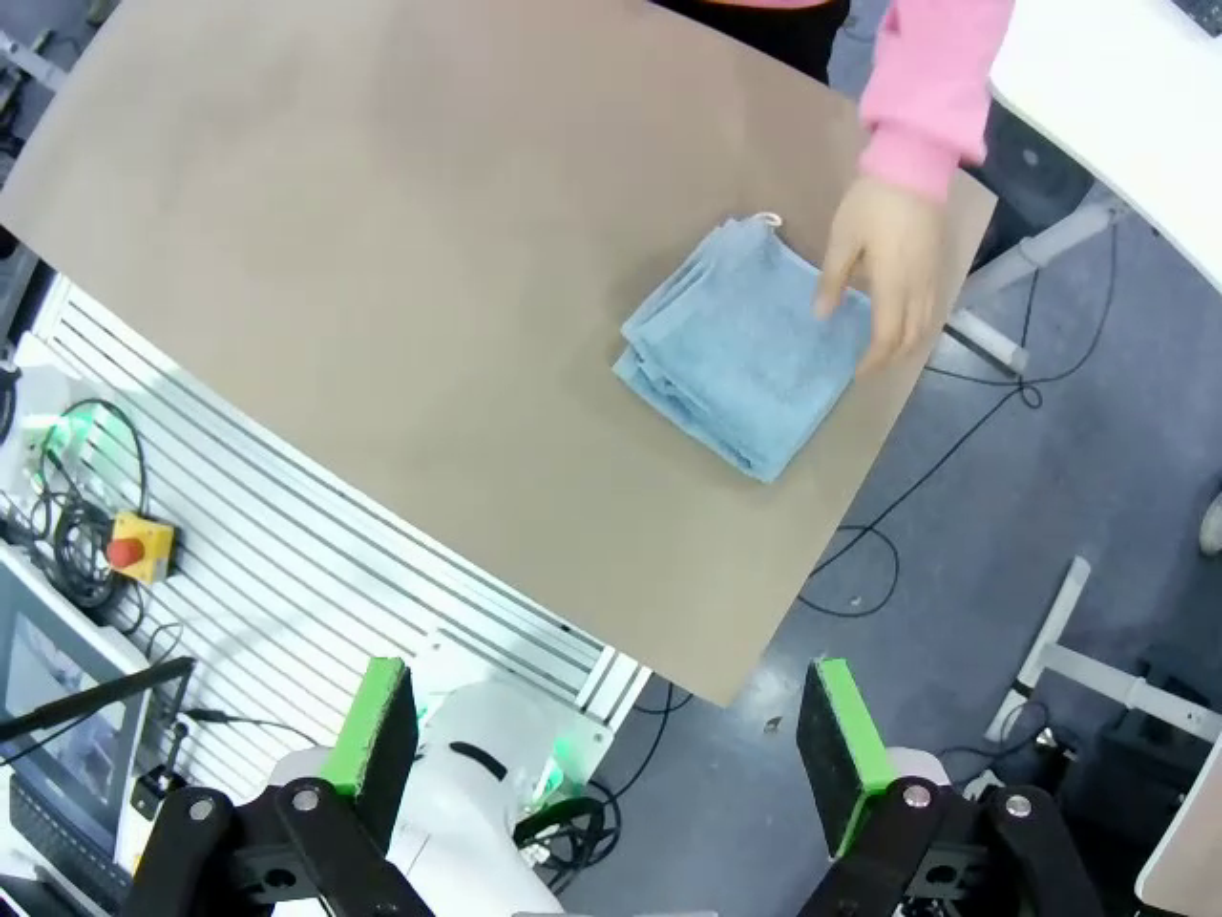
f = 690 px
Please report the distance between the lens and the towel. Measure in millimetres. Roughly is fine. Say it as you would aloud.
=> five hundred sixty-five millimetres
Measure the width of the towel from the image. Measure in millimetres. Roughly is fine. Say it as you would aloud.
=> one hundred seventy-nine millimetres
